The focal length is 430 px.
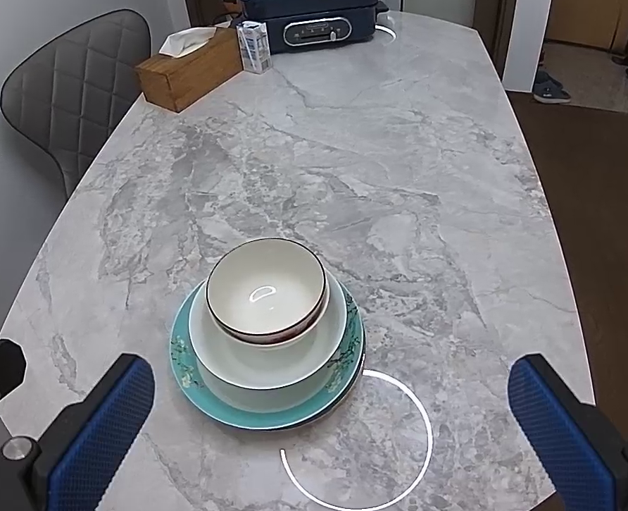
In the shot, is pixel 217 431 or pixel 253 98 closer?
pixel 217 431

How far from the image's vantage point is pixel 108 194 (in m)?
0.663

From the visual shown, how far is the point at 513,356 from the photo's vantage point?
0.444 metres

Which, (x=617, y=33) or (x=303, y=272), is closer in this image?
(x=303, y=272)

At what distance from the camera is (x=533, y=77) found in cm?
192.4

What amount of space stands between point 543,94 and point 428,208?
6.441 ft

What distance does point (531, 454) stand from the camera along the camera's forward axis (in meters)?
0.372

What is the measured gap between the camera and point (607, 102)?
6.564ft

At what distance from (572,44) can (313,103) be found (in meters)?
2.858

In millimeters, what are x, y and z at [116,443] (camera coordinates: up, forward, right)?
(-47, 92, -49)

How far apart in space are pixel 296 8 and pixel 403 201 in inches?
20.77

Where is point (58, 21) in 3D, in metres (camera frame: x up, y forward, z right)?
(0.706, 1.020, -0.801)

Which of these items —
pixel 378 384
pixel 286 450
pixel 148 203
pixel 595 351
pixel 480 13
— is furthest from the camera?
pixel 480 13

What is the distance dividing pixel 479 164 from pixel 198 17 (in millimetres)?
1767

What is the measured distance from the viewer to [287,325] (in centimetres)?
37.8

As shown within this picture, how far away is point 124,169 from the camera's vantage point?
0.700m

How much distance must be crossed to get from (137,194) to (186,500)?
0.472 meters

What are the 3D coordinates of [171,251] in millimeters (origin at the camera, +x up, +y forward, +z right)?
(4, 578, -198)

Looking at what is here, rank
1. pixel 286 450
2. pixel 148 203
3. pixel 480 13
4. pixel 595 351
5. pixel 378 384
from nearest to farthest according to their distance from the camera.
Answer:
pixel 286 450, pixel 378 384, pixel 148 203, pixel 595 351, pixel 480 13

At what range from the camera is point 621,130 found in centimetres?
183.7

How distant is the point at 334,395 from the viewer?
395 mm

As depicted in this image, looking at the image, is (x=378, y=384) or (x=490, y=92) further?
(x=490, y=92)

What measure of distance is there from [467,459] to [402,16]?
107.3 centimetres
